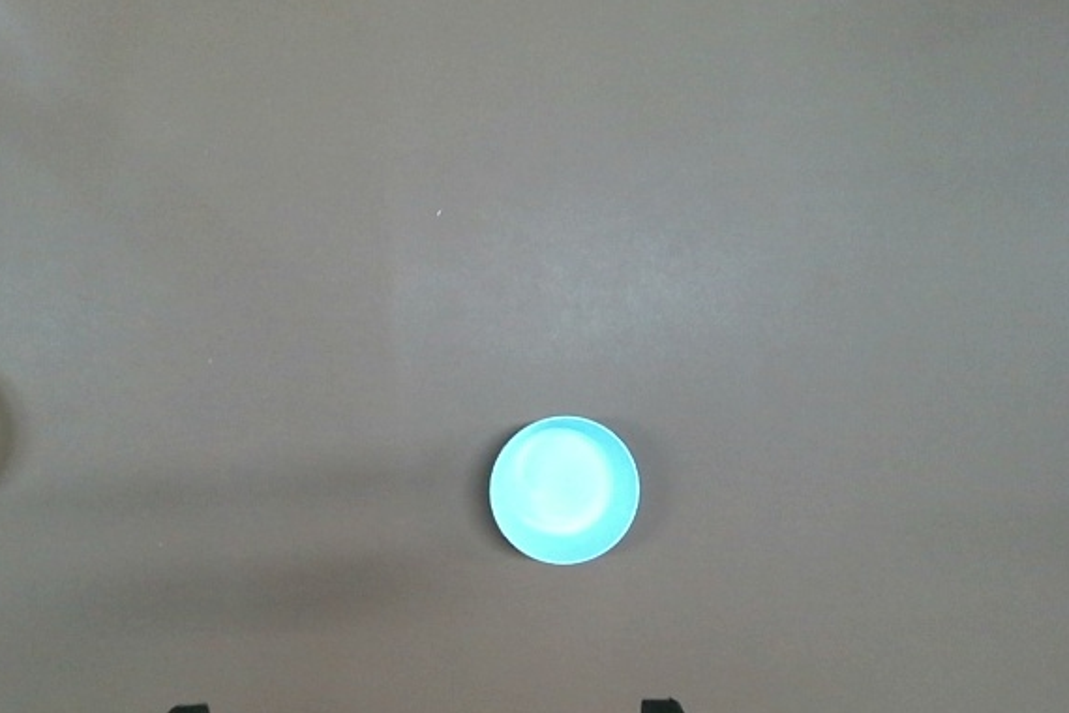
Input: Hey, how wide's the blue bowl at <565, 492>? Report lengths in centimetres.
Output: 12.3cm
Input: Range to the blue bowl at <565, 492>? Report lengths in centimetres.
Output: 60.9cm
